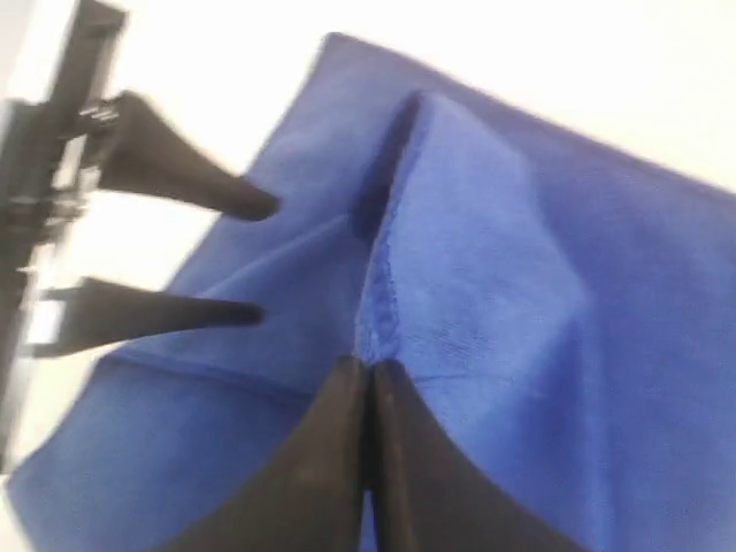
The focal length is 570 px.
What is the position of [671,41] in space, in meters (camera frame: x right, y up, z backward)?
(0.118, 0.080, -0.221)

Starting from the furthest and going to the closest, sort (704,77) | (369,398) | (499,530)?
1. (704,77)
2. (369,398)
3. (499,530)

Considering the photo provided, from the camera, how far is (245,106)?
1.083 feet

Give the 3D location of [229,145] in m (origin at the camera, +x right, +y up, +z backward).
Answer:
(-0.079, 0.061, -0.329)

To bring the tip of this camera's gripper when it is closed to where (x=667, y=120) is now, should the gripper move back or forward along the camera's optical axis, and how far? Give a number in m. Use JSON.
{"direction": "forward", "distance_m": 0.095}

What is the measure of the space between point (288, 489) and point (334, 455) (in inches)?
0.40

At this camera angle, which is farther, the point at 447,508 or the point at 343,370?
the point at 343,370

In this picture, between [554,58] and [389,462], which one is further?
[554,58]

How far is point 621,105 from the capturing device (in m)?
0.224

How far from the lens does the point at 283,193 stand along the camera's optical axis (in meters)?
0.287

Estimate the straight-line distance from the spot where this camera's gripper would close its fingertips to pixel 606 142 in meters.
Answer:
0.162

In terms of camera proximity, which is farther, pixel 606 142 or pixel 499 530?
pixel 606 142

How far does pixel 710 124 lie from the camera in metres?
0.207

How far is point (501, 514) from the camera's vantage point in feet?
0.216

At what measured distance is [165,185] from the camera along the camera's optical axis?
22.6cm

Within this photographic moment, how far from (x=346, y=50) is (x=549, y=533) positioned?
279 mm

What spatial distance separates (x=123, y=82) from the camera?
398 millimetres

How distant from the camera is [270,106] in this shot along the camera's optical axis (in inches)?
12.62

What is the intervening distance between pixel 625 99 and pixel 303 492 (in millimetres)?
209

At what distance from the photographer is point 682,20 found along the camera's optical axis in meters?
0.221

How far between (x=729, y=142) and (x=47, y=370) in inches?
15.08

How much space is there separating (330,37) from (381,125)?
7.5cm

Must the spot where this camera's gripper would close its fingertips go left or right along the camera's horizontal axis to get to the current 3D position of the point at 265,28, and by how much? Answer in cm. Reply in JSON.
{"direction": "left", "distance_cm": 6.0}

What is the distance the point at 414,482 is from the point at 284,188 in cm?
22.9

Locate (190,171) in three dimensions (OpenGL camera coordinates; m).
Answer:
(-0.071, 0.031, -0.228)

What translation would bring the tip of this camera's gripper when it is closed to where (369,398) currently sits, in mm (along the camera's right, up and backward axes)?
(1, 6, 22)

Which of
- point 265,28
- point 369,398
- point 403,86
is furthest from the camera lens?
point 265,28
